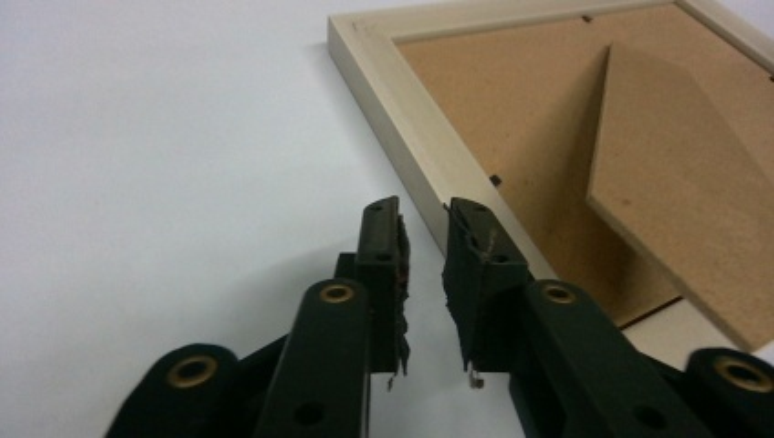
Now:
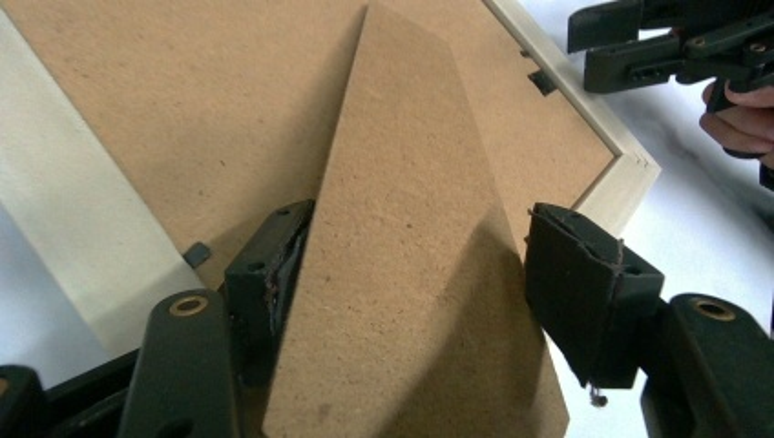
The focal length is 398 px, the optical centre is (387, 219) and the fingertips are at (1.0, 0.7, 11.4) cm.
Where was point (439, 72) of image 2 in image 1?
[685, 94]
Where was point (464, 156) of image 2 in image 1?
[726, 155]
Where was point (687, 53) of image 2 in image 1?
out of view
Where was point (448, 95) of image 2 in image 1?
[698, 111]
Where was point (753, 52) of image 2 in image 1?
out of view
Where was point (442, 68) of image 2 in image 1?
[688, 91]
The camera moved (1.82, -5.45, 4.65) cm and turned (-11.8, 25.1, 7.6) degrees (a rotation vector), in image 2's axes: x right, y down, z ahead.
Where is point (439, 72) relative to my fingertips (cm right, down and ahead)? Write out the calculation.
Match in image 1: (685, 94)
Lens distortion: small
Without the rotation = (685, 94) rotated by (11.8, -25.1, -7.6) degrees = (463, 5)
Disparity in y = 5 - 72 = -67 px
Pixels from centre = 5 - 219 = -214 px
Depth = (focal length · move down - pixels from centre · move ahead) / disparity = (398 · (-5.45) - (-214) · 4.65) / (-67) = (-2169.1 - (-995.1)) / (-67) = -1174 / (-67) = 17.5 cm
Right of the camera = (x - centre x) · depth / focal length = (439 - 387) · 17.5 / 398 = 2.3 cm
Down from the camera = (y - centre y) · depth / focal length = (72 - 219) · 17.5 / 398 = -6.5 cm
From the fingertips = (right, down, depth) - fingertips = (2.3, -6.5, 17.5) - (1.0, 0.7, 11.4) = (1.3, -7.2, 6.1) cm
Would the fingertips close on that exact spot? no
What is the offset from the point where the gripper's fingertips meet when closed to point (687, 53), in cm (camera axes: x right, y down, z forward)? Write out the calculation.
Match in image 1: out of view, so can't triangulate
Depth by eye ≈ 19.5 cm
Right of the camera ≈ 14.9 cm
Down from the camera ≈ -8.2 cm
From the fingertips = (right, down, depth) - fingertips = (14.9, -8.2, 19.5) - (1.0, 0.7, 11.4) = (13.9, -8.9, 8.1) cm
Would the fingertips close on that exact spot? no
